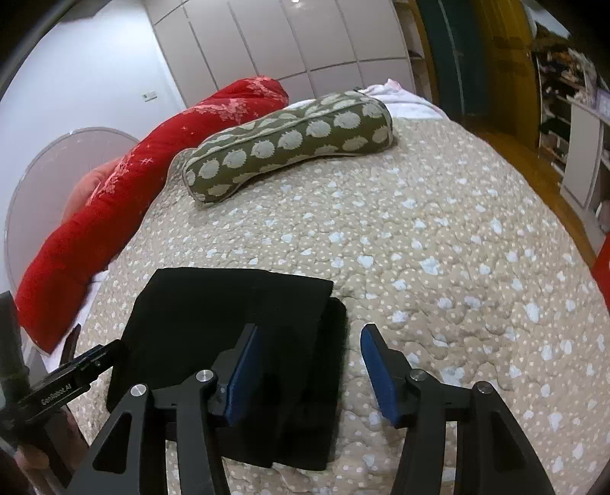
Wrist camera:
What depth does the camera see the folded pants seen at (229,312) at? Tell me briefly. The folded pants seen at (229,312) sits 0.158 metres from the camera.
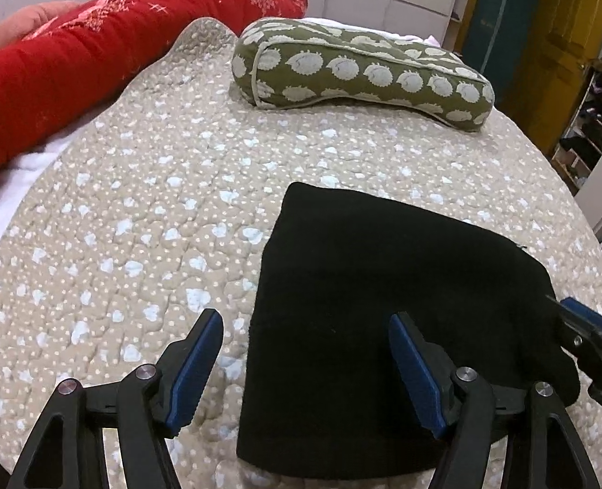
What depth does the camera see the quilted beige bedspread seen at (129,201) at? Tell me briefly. The quilted beige bedspread seen at (129,201) sits 0.223 metres from the camera.
